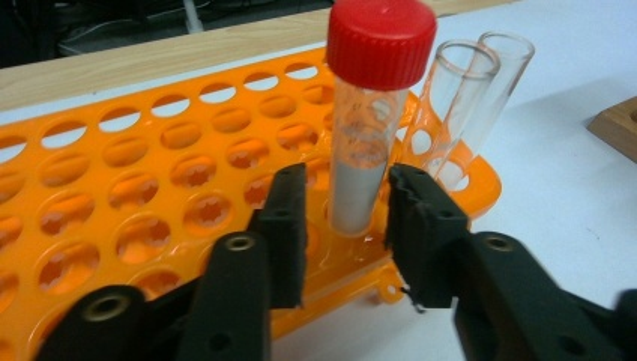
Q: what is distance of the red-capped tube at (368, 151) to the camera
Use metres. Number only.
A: 0.072
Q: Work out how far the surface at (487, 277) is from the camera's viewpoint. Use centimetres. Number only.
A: 5.9
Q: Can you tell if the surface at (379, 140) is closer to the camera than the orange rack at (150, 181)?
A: Yep
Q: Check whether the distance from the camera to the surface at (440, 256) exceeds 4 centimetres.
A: Yep
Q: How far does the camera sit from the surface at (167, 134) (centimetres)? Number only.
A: 14.2
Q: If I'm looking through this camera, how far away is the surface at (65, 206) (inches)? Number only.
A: 4.7
